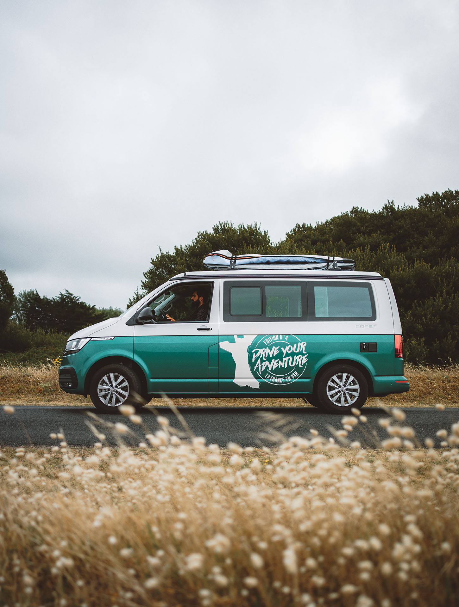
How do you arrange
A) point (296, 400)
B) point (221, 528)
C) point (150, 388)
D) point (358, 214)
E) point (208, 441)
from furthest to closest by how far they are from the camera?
point (358, 214), point (296, 400), point (150, 388), point (208, 441), point (221, 528)

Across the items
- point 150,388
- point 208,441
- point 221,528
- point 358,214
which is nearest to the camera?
point 221,528

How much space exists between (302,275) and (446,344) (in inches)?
466

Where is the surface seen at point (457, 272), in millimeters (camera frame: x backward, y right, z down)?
(-20031, 9713, -1301)

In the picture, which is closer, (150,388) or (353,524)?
(353,524)

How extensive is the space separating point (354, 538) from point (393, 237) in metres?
29.0

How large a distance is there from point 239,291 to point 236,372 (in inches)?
51.3

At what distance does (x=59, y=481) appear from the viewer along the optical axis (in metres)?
3.66

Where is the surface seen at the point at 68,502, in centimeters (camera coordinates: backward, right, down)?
(-255, -87, 108)

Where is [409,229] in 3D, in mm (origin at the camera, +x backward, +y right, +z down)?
(-29062, 11119, -4606)

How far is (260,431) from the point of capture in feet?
19.5

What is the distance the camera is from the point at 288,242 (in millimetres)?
27359

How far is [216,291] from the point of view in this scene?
24.8 ft

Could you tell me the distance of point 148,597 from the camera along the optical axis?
1.79m

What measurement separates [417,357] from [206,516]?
15.8 m

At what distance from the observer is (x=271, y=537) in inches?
78.5

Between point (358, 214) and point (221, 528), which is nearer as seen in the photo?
point (221, 528)

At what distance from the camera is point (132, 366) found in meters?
7.38

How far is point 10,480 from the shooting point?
102 inches

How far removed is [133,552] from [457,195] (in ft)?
122

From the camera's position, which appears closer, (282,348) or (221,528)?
(221,528)

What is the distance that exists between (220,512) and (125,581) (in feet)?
1.89

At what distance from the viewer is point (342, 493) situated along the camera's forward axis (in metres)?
2.68
